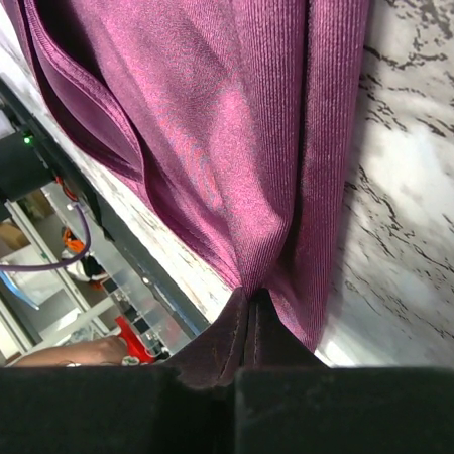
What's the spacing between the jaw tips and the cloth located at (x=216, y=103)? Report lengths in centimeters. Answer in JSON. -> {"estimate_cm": 7.1}
